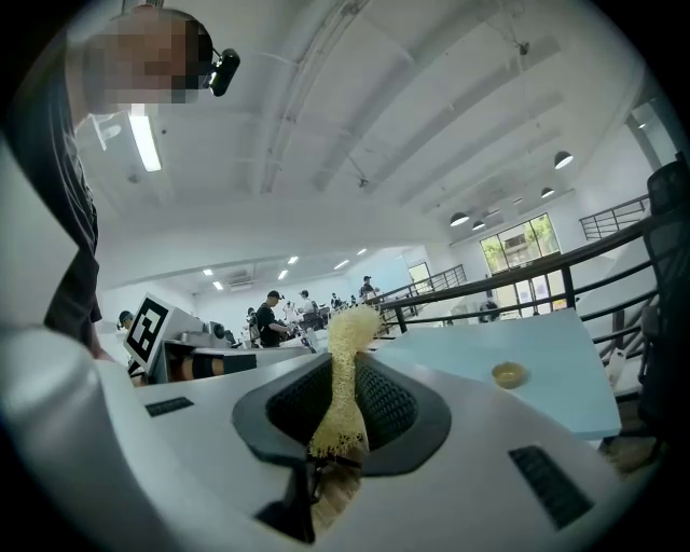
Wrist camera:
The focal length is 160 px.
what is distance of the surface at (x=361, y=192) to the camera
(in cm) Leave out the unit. 403.9
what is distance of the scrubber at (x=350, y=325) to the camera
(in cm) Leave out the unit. 10.5
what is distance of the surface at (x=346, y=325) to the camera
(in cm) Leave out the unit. 10.5
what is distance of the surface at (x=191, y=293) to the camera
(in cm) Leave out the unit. 479.9
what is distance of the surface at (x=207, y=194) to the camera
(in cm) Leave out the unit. 221.4
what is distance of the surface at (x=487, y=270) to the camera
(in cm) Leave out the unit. 581.9
